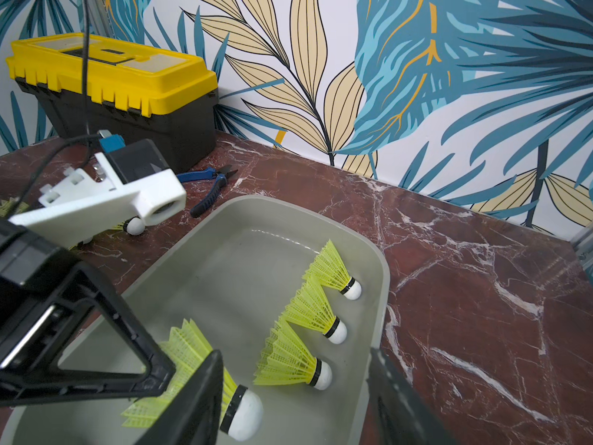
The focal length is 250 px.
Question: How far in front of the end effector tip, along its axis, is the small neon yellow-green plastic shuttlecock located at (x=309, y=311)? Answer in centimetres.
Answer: 15.3

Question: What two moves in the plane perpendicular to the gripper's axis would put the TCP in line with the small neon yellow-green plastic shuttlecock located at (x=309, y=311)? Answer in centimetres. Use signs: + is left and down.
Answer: (-1.5, 13.1)

